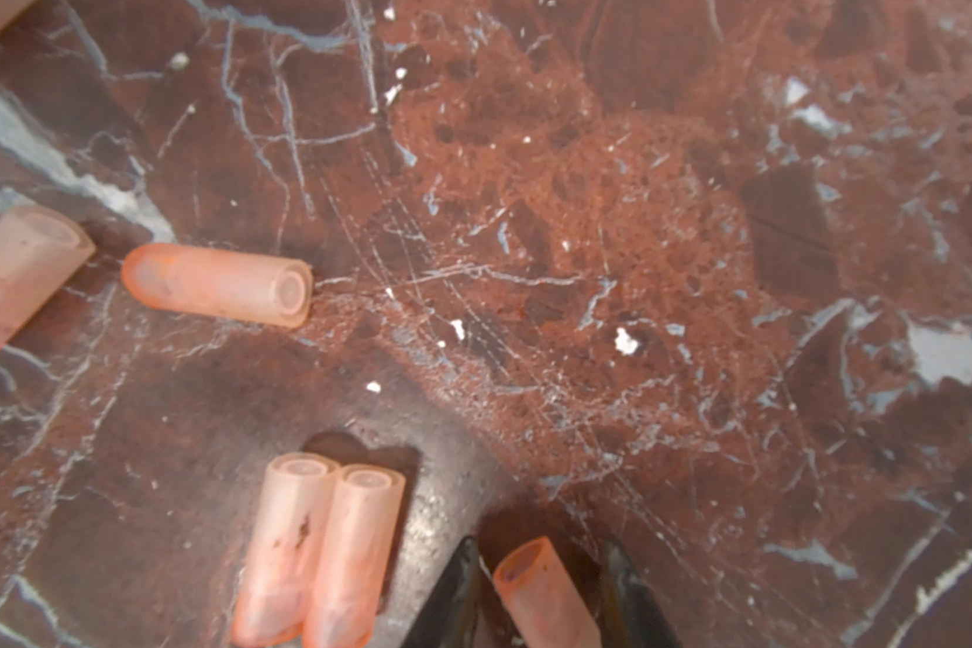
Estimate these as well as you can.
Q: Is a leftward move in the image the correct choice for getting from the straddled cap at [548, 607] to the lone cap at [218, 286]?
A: yes
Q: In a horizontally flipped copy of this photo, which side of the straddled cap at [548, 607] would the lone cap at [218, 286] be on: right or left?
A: right
